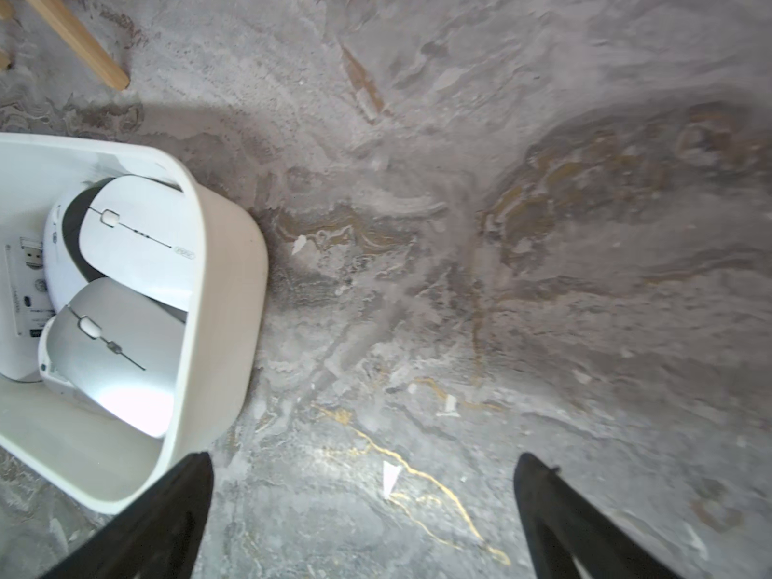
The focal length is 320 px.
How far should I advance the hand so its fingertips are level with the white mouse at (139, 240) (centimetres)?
10.7 centimetres more.
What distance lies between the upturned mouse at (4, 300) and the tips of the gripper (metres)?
0.269 metres from the fingertips.
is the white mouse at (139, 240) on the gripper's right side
No.
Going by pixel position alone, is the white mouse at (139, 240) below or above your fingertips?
In the picture, the white mouse at (139, 240) is above the fingertips.
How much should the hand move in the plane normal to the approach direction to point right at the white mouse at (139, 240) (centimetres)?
The gripper should go 12.5 centimetres to the left and 2.9 centimetres up.
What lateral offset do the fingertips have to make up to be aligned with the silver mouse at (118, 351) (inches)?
That's 5.2 inches to the left.
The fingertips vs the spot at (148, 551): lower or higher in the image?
The fingertips are higher in the image.
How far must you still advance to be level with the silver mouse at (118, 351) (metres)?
Around 0.077 metres to go.
